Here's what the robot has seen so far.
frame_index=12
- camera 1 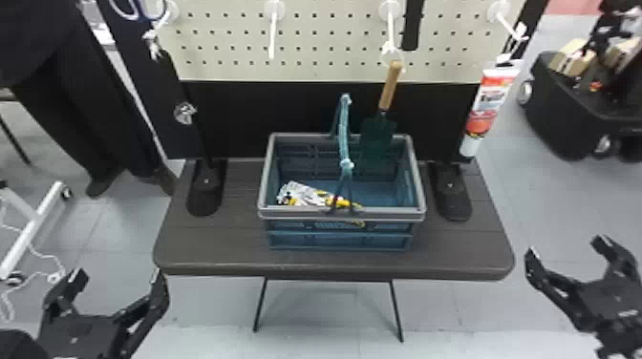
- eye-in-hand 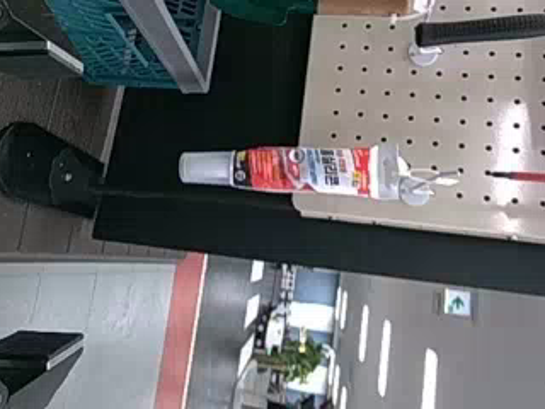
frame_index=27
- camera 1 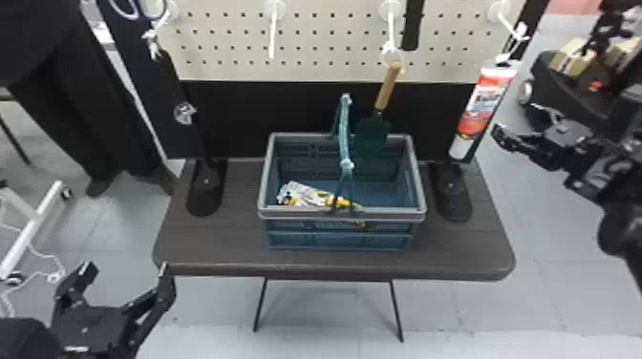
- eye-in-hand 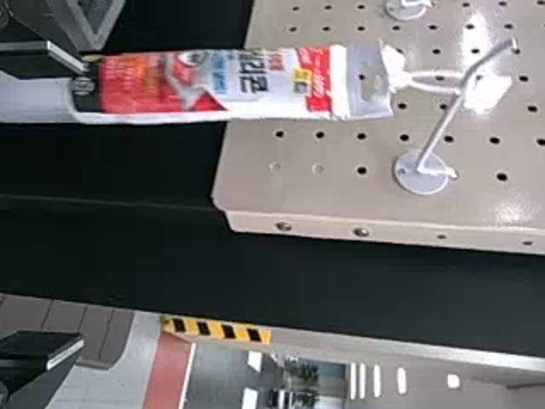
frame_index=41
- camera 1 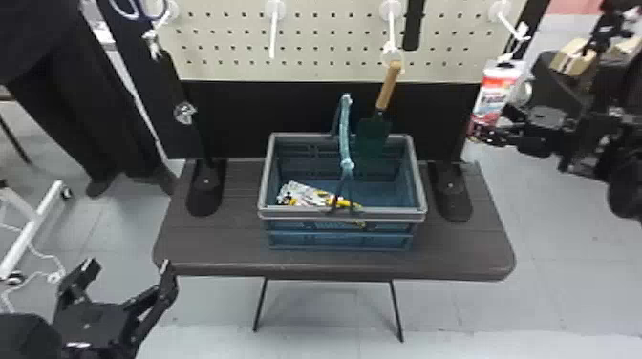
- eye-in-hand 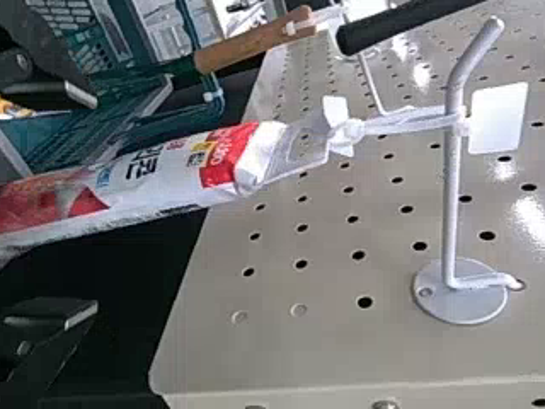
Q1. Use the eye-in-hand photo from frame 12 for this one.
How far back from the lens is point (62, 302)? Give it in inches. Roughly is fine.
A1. roughly 56 inches

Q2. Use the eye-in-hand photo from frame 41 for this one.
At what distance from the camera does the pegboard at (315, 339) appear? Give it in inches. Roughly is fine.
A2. roughly 6 inches

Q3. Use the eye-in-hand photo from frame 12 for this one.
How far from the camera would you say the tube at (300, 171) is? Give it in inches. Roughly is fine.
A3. roughly 14 inches

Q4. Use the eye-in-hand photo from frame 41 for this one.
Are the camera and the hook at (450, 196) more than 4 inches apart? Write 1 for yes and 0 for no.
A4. 1

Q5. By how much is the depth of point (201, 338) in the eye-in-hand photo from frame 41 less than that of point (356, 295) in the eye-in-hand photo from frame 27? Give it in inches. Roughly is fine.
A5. 3 inches

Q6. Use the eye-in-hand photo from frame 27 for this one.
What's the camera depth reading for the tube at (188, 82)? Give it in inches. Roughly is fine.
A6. roughly 7 inches

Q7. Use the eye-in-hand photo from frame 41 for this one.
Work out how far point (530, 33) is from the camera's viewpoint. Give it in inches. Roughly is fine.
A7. roughly 13 inches

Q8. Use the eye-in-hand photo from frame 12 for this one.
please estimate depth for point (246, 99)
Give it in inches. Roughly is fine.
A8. roughly 19 inches

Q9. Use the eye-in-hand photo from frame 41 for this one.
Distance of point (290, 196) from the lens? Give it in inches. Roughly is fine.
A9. roughly 10 inches

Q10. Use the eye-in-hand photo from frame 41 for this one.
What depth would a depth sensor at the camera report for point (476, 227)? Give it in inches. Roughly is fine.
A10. roughly 7 inches

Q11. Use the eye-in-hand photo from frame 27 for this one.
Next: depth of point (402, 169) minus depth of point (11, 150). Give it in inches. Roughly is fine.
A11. roughly -3 inches

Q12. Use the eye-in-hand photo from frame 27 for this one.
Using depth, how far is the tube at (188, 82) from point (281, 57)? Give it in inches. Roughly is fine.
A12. roughly 2 inches

